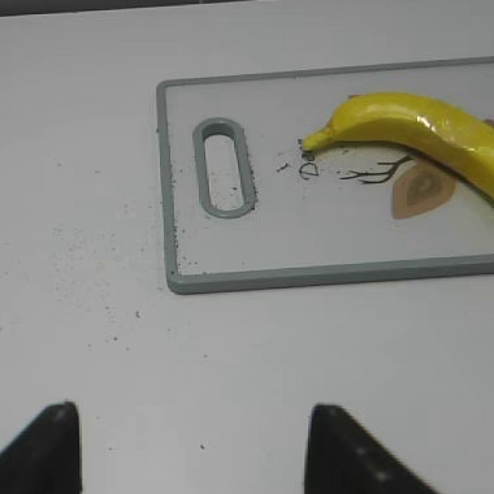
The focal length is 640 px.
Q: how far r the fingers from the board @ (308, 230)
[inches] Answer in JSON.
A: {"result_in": 13.2}
